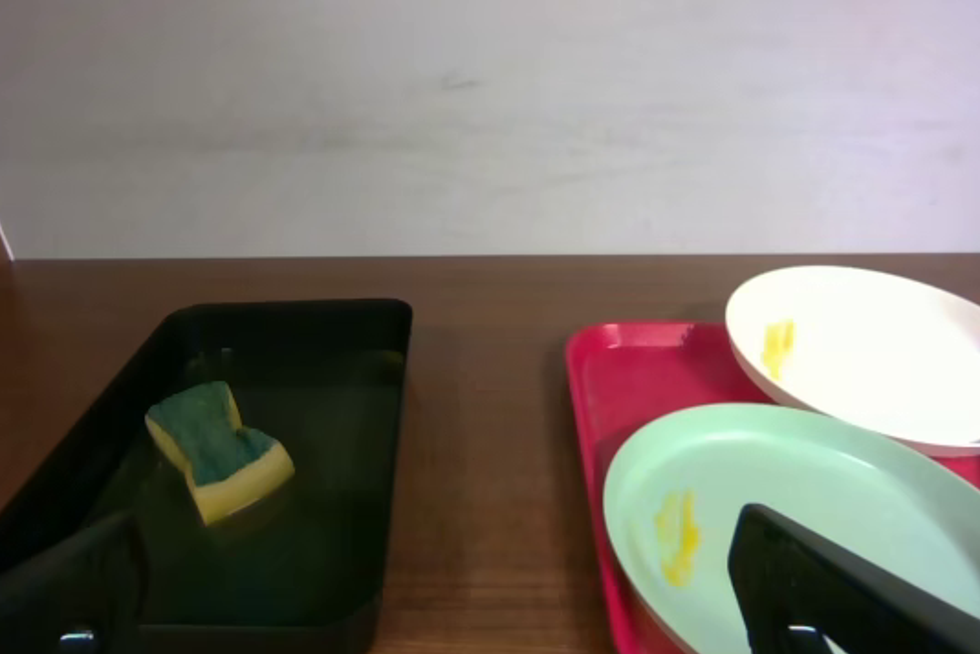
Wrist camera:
The black tray seen at (264, 583) lies roughly 22.6 centimetres from the fingertips.
Along the gripper's pointing direction, the pale mint plate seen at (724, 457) lies ahead of the fingertips by 20.6 centimetres.
Taken left-right from the claw, the red tray seen at (651, 369) is located 14.8 centimetres to the right.
To line the gripper up with the pale mint plate, it needs to move 16.4 centimetres to the right.
